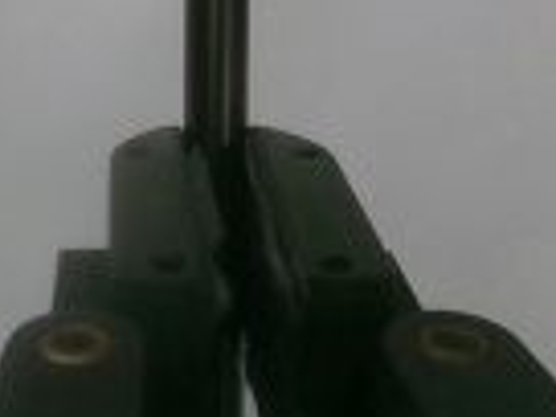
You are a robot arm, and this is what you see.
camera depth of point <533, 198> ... 0.190 metres
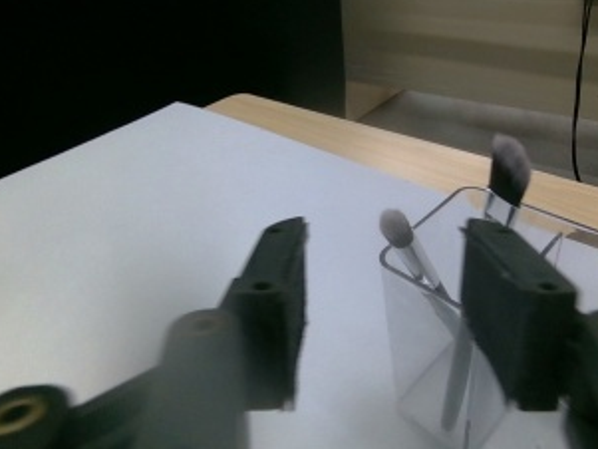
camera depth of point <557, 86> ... 1.207 metres
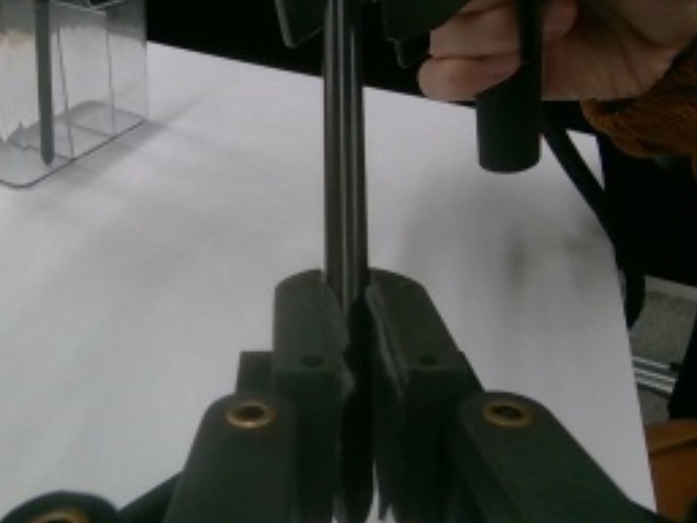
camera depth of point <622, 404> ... 0.253 metres
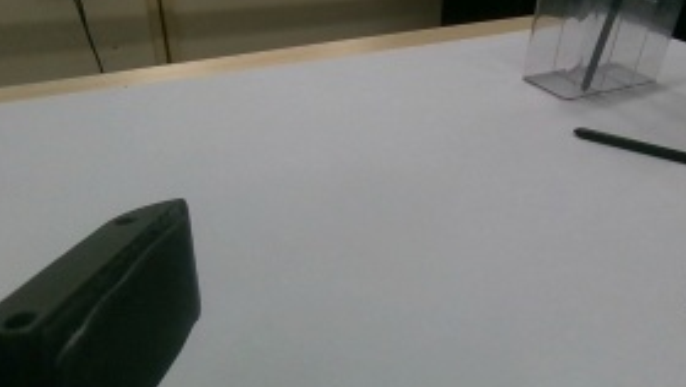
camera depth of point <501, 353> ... 0.214 metres
